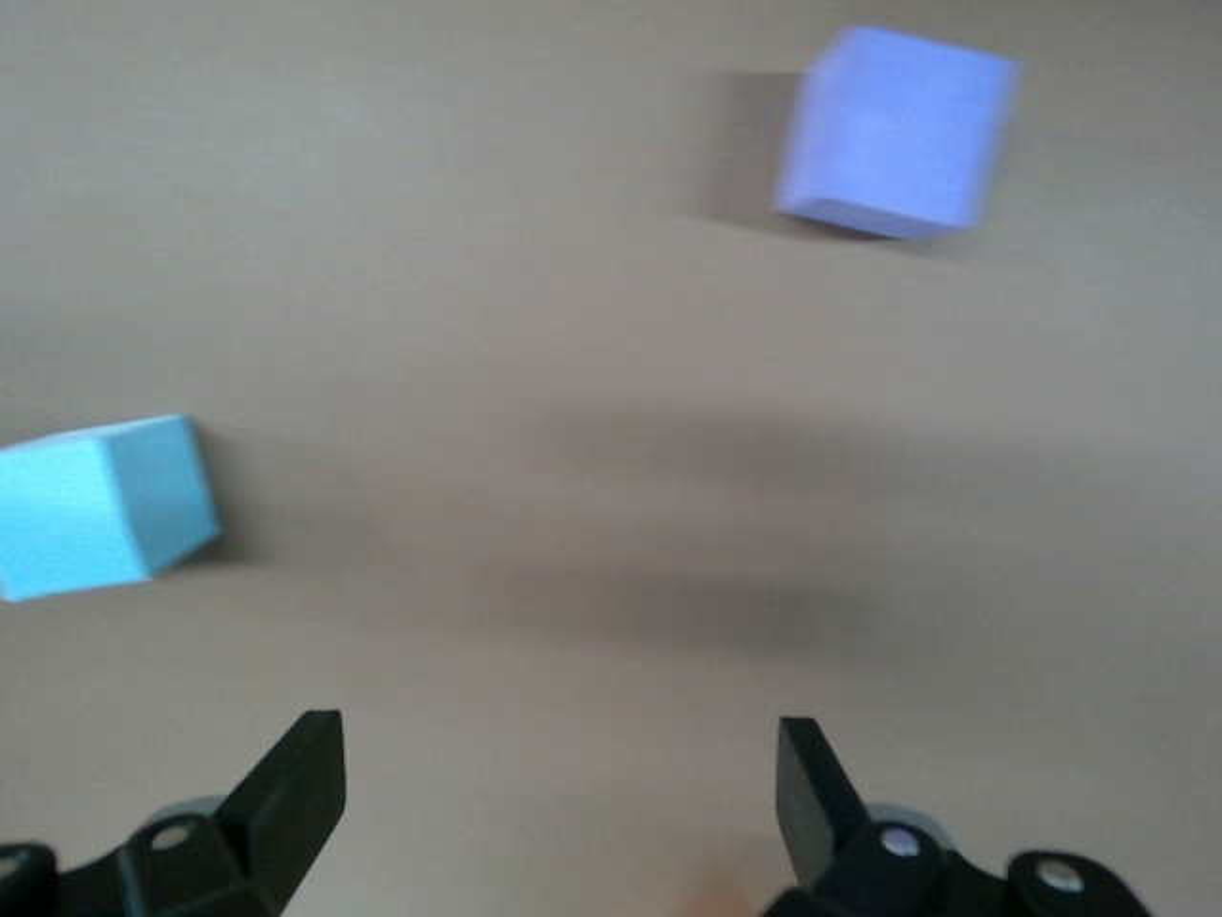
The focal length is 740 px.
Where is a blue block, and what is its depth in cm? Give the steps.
Position in the image: (104, 505)
Edges: (89, 430), (114, 583)
Size in the image = √((114 - 89)² + (583 - 430)²) = 155 px
Real size ≈ 6.4 cm
Distance = focal length · real size / size in the image = 740 · 6.4 / 155 = 30.6 cm
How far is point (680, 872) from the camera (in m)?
0.41
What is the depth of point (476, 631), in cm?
37.6
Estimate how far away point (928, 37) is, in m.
0.32
